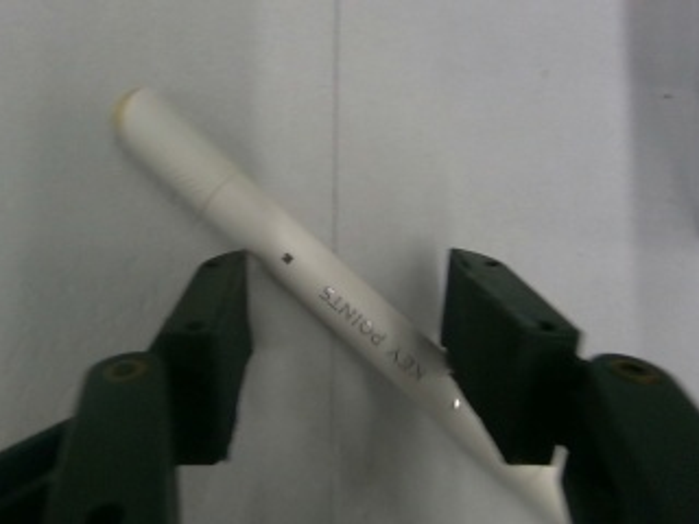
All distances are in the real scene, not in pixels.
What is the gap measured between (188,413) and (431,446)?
0.069 metres

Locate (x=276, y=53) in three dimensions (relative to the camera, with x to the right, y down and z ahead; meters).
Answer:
(-0.018, -0.050, 0.112)

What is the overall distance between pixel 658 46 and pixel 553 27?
2.9cm

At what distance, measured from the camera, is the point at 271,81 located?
0.111 m

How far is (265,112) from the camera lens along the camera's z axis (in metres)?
0.111

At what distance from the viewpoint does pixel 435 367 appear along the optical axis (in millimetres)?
96

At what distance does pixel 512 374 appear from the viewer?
71mm

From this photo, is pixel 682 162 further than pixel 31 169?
Yes

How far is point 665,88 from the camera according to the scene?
130 mm

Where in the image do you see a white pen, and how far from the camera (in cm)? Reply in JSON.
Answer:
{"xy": [280, 239], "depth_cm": 10.1}

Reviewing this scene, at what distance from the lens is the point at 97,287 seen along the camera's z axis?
0.103 metres

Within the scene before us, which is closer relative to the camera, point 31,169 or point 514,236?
point 31,169

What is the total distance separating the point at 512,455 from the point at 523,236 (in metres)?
0.062

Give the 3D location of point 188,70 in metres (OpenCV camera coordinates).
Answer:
(-0.038, -0.045, 0.108)

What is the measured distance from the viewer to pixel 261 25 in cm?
11.1

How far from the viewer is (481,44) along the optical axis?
0.398 ft

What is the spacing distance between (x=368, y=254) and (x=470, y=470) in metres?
0.058
